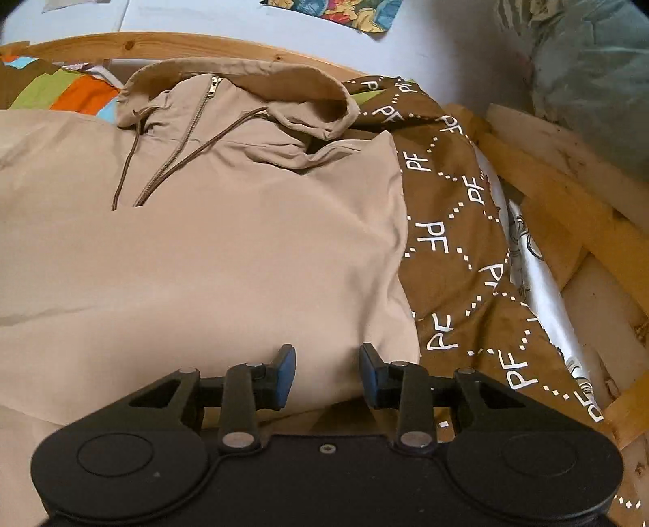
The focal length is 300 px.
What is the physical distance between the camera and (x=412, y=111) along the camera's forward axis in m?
0.312

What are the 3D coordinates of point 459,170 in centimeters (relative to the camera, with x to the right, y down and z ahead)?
(13.7, -11.4, 28.0)

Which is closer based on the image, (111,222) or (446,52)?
(111,222)

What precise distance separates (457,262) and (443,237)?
0.087ft

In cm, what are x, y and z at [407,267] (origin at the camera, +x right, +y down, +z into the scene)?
(6.3, -1.0, 23.3)

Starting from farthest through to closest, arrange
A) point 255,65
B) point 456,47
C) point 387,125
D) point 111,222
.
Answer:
point 456,47
point 387,125
point 255,65
point 111,222

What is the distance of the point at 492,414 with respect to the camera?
0.060 m

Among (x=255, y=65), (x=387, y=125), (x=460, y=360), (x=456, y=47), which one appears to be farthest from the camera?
(x=456, y=47)

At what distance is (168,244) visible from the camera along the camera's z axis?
21.7 cm

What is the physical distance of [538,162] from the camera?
314mm

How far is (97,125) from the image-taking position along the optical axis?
28.3cm

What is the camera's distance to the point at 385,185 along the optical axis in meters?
0.248

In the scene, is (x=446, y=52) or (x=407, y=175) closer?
(x=407, y=175)

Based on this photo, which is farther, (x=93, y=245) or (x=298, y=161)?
(x=298, y=161)

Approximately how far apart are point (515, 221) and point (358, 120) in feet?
0.741

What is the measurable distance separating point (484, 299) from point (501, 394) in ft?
0.539

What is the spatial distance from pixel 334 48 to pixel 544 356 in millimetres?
562

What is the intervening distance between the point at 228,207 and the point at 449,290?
0.654 feet

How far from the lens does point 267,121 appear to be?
0.985ft

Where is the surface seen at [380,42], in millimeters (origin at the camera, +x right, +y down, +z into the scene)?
(97, -436, 424)

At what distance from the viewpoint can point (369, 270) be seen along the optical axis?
0.650ft

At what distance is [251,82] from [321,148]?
0.429 feet

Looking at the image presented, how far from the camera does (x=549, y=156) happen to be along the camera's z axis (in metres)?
0.308
